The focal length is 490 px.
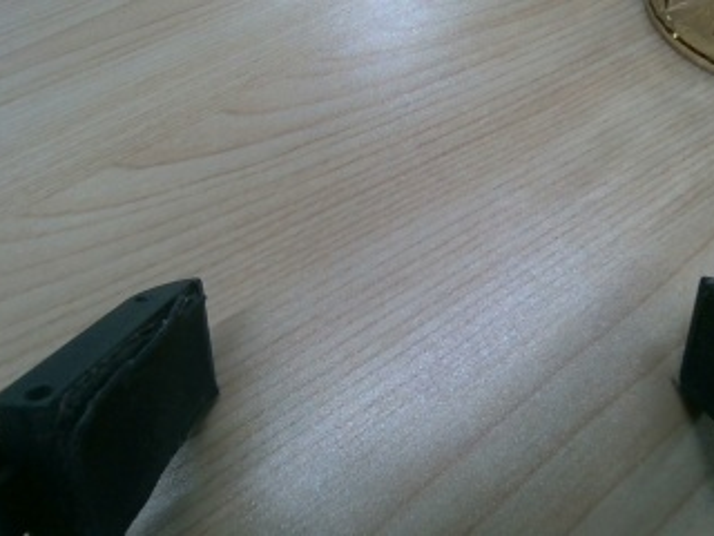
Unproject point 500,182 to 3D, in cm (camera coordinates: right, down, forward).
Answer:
(3.7, -2.2, 12.0)

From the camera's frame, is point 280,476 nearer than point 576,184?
Yes

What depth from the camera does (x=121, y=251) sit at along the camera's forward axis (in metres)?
0.117

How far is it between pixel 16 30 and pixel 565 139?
0.164 m

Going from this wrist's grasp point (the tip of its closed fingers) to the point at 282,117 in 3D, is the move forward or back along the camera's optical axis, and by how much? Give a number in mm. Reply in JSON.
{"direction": "forward", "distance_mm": 20}

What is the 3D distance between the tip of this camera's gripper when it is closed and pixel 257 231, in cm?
4.5

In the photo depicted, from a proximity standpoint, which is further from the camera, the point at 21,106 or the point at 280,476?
the point at 21,106

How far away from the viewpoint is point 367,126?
0.425 ft

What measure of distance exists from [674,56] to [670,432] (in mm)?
110

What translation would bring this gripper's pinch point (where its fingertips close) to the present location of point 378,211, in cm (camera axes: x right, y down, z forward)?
(-1.3, -2.1, 0.6)

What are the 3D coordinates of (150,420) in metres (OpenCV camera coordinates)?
(-0.029, 0.022, 0.071)

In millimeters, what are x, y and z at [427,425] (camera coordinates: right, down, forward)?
(14, 32, 97)

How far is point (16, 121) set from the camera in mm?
137

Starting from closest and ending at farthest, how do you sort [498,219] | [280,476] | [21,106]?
[280,476] < [498,219] < [21,106]

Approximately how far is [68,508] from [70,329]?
0.061 meters

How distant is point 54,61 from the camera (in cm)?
14.6

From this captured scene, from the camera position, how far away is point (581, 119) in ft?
0.420

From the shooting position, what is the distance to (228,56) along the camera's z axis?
14.3 cm

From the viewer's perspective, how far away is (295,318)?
0.108m

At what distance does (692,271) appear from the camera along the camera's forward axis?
4.24 inches

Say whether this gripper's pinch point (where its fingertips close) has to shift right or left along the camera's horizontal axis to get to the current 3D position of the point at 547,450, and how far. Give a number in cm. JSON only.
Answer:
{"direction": "right", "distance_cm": 1.9}

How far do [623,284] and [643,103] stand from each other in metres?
0.058

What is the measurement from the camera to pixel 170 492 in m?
0.095

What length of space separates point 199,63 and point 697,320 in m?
0.139

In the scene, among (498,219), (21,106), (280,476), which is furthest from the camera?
(21,106)

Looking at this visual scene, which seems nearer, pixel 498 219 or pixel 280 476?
pixel 280 476
